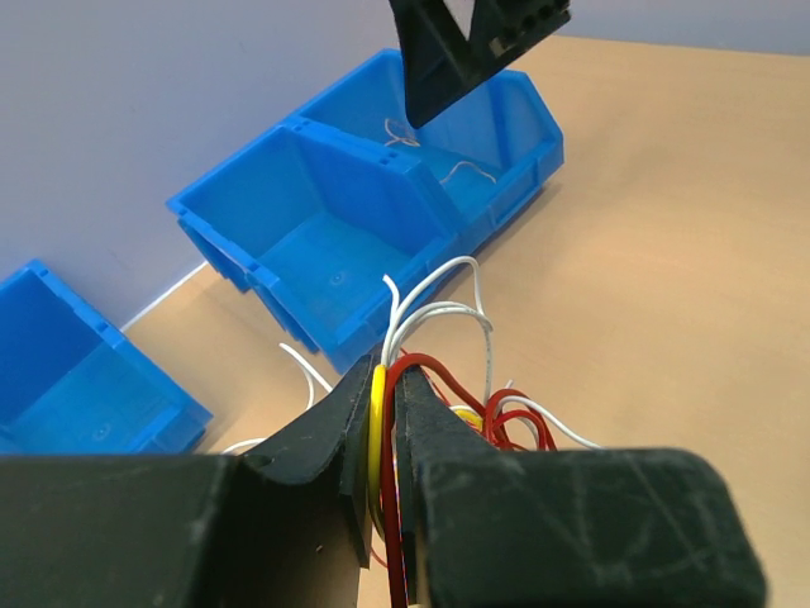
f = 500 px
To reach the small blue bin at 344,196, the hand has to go left.
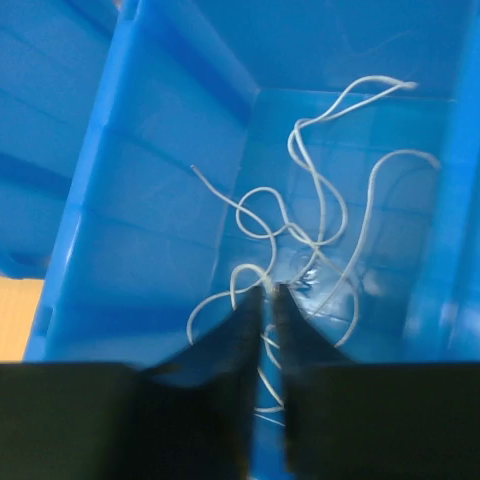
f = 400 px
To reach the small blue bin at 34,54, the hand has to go left.
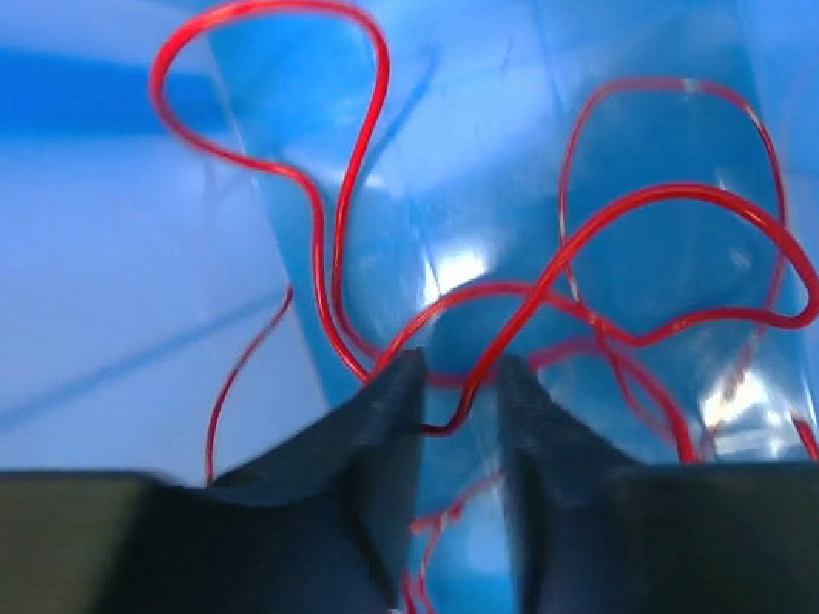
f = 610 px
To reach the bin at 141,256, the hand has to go left.
